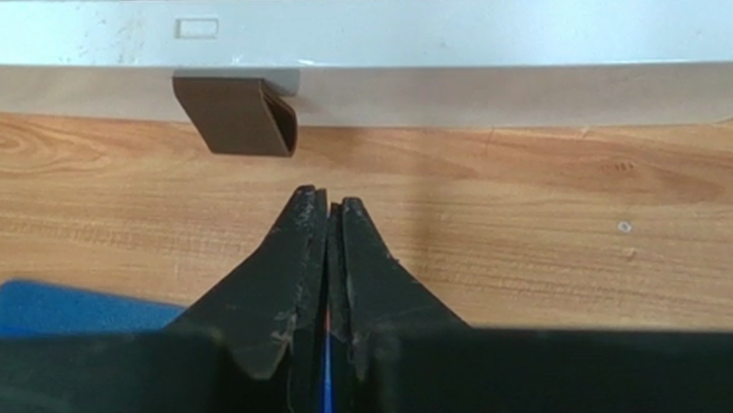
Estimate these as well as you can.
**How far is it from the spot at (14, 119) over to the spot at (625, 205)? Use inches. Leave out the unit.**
7.2

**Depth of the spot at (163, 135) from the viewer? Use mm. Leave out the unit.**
223

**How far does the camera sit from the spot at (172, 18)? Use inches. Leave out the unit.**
5.7

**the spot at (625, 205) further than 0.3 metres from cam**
No.

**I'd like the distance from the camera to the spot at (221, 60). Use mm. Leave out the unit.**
142

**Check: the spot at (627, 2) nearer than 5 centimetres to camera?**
No.

